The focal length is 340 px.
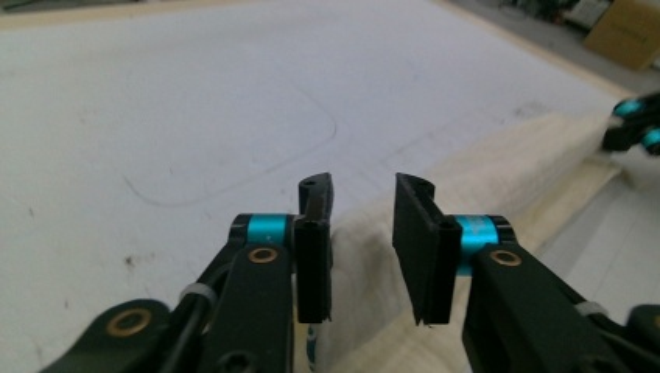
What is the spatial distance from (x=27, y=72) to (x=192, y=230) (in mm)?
183

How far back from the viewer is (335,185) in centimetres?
21.2

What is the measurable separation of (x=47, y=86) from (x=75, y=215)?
0.395 ft

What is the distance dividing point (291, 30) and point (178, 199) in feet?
0.788

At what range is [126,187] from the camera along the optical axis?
18.4 cm

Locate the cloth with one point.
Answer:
[500, 165]

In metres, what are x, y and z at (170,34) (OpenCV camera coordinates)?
(-0.143, -0.136, 0.301)

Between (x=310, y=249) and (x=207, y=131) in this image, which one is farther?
(x=207, y=131)

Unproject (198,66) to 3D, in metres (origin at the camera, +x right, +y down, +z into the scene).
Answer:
(-0.108, -0.099, 0.275)

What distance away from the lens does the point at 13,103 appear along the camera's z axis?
21.1 cm

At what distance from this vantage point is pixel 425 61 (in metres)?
0.358

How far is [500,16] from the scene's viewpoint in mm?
2675

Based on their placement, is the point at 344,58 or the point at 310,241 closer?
the point at 310,241

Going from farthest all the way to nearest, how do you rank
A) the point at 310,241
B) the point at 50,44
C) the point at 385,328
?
1. the point at 50,44
2. the point at 385,328
3. the point at 310,241

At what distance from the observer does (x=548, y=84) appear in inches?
14.81

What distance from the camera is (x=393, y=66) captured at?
13.27 inches

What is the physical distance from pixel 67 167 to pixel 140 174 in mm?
38

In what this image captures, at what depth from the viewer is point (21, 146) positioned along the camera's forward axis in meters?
0.190
